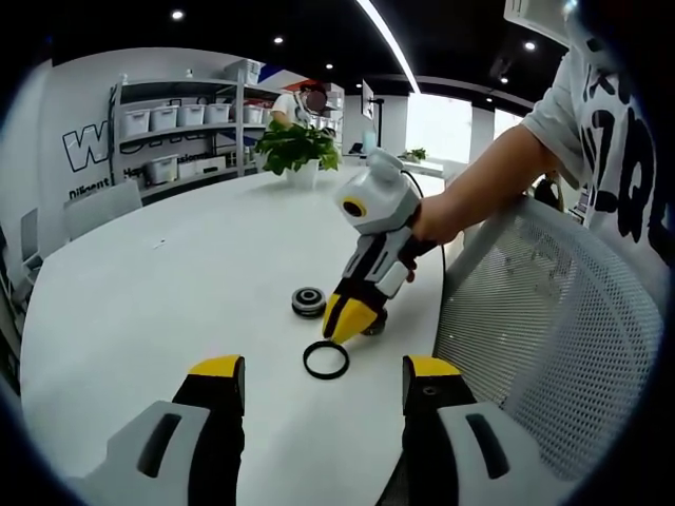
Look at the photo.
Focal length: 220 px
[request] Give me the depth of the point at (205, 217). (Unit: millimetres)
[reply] 596
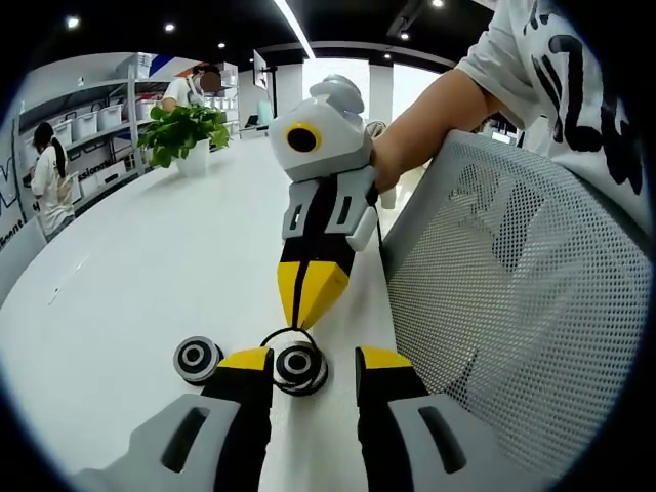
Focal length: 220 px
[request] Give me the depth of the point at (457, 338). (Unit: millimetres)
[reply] 146
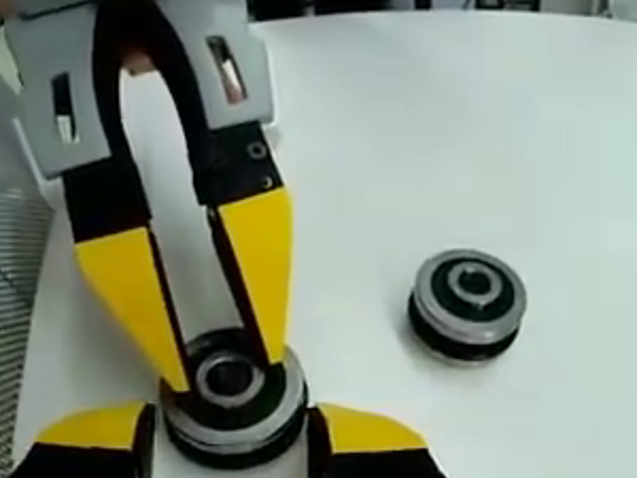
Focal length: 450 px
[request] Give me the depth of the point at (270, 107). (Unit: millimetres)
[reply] 131
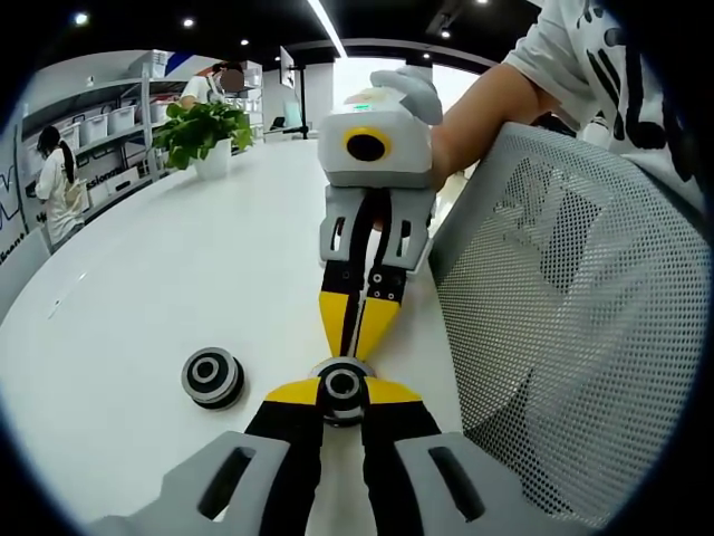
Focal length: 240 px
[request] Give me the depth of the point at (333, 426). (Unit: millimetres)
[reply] 117
